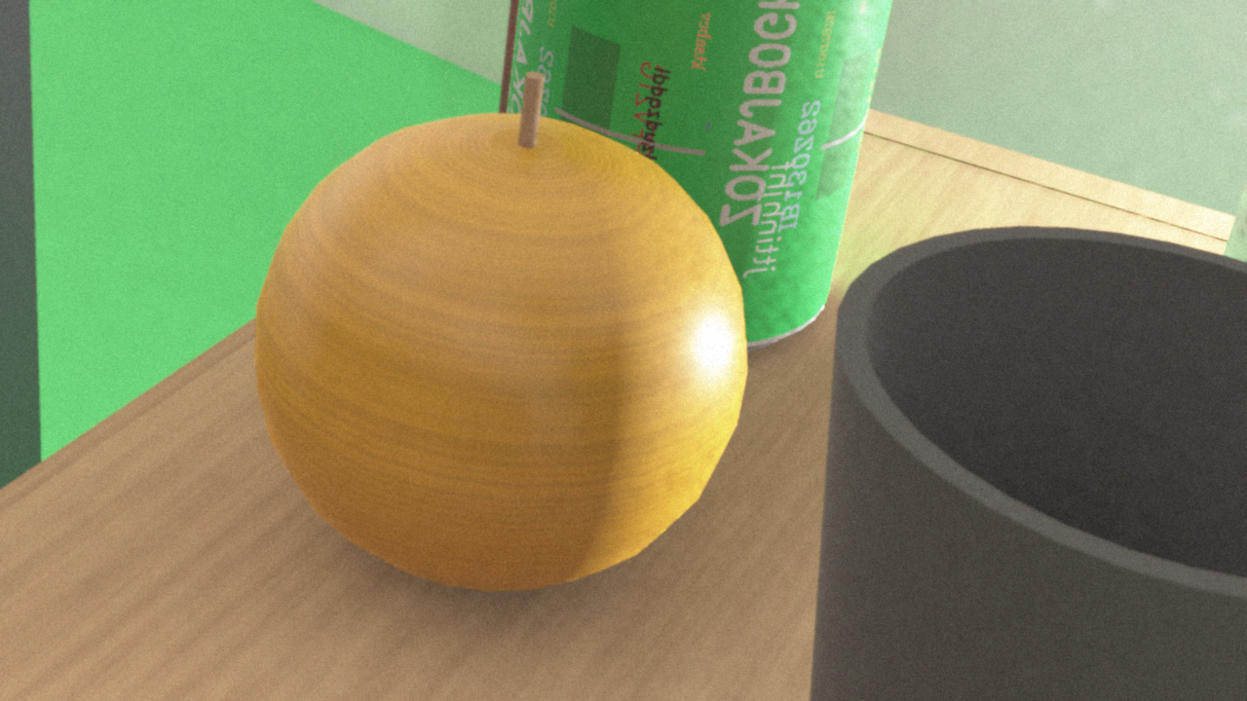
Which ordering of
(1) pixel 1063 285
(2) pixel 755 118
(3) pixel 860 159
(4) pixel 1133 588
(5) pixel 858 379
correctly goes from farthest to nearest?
1. (3) pixel 860 159
2. (2) pixel 755 118
3. (1) pixel 1063 285
4. (5) pixel 858 379
5. (4) pixel 1133 588

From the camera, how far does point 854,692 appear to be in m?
0.191

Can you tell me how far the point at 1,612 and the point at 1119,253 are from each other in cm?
15.6

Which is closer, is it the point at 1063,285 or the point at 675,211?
the point at 1063,285

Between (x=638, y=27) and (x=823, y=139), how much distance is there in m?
0.040

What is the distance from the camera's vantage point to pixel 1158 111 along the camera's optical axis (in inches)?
114.65

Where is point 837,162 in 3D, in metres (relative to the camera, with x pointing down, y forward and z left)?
(-0.034, 0.333, -0.038)

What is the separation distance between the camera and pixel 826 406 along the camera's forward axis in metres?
0.335

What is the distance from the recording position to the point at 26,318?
3.675 feet

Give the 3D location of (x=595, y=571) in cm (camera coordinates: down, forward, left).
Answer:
(3.1, 26.2, 0.4)

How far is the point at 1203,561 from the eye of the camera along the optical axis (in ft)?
0.733

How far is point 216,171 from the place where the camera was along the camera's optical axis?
10.661 feet

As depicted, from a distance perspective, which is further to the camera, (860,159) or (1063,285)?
(860,159)

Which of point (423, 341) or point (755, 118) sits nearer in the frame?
point (423, 341)

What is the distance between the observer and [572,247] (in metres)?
0.242

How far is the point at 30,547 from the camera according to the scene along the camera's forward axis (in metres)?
0.270

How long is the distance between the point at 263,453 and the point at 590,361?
0.081 meters

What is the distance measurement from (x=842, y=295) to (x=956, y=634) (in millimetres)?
203

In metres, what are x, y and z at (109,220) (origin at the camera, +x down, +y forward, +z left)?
(-0.212, 3.045, 0.836)

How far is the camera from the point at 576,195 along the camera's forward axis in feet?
0.813

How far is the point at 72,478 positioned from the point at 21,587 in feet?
0.089

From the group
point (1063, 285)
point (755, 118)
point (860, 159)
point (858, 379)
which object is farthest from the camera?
point (860, 159)

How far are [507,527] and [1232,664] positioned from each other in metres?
0.108
